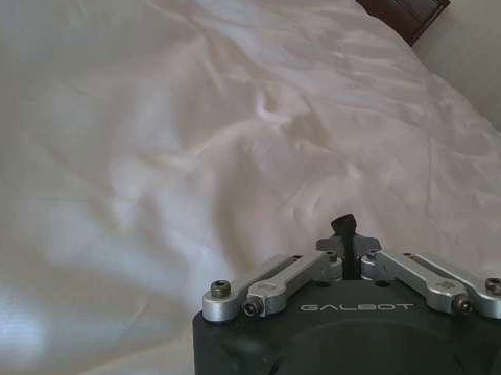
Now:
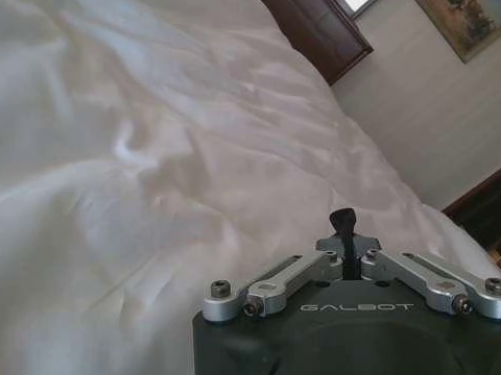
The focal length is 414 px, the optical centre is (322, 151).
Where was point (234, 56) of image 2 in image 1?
[322, 30]
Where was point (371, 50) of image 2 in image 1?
[447, 3]
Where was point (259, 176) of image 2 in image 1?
[364, 128]
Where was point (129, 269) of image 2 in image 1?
[292, 190]
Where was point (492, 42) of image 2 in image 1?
out of view
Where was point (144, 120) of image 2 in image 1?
[269, 90]
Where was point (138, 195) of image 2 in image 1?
[284, 141]
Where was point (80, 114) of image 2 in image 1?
[230, 88]
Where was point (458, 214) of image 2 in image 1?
out of view
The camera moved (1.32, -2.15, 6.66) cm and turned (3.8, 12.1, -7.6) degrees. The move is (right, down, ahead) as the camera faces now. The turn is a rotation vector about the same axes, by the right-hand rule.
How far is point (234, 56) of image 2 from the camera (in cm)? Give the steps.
In image 1: (322, 30)
Lens distortion: small
Corrected for the turn = (322, 30) rotated by (-3.8, -12.1, 7.6) degrees = (249, 53)
Disparity in x = 249 - 234 = 15 px
Pixels from centre = 249 - 322 = -73 px
Depth = (focal length × move right - pixels from centre × move ahead) / disparity = (414 × 1.32 - (-73) × 6.66) / 15 = (546.48 - (-486.18)) / 15 = 1032.66 / 15 = 68.8 cm
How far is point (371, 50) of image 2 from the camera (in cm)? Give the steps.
In image 1: (447, 3)
Lens distortion: small
Corrected for the turn = (447, 3) rotated by (-3.8, -12.1, 7.6) degrees = (370, 50)
Disparity in x = 370 - 371 = -1 px, too small to triangulate
Estimated depth ≈ 281.6 cm
